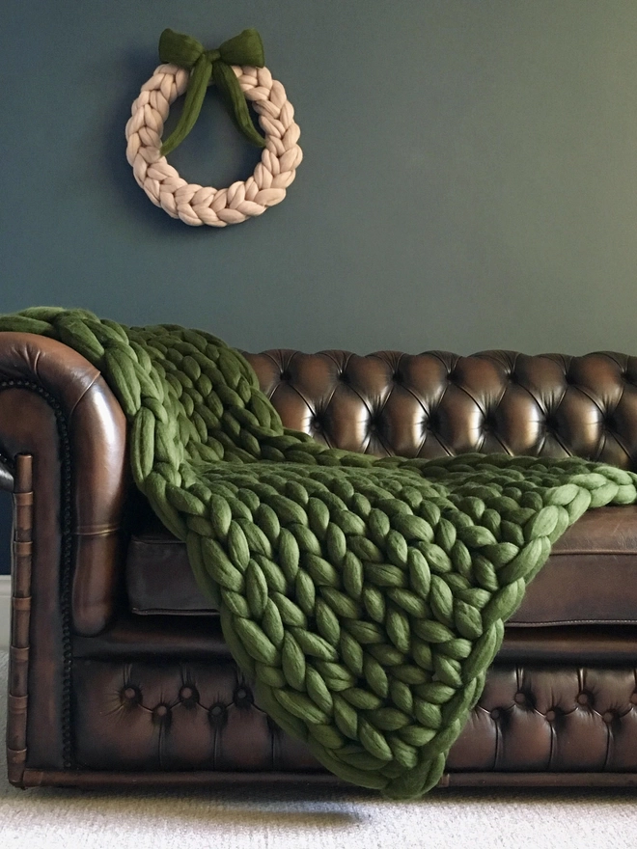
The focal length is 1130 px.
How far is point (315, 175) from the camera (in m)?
2.32
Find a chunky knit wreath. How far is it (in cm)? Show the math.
Location: (235, 99)
Opposite edges: (197, 41), (224, 225)
Span in the image = sqrt((224 - 197)^2 + (225 - 41)^2) = 186 px
Real span: about 37.2 cm
Depth = focal length * real span / span in the image = 1130 * 37.2 / 186 = 226.0 cm
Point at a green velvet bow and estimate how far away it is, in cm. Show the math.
Location: (219, 75)
Opposite edges: (180, 144), (212, 50)
Span in the image = sqrt((212 - 180)^2 + (144 - 50)^2) = 99 px
Real span: about 19.8 cm
Depth = focal length * real span / span in the image = 1130 * 19.8 / 99 = 226.0 cm
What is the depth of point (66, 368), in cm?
153.4
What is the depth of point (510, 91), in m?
2.33
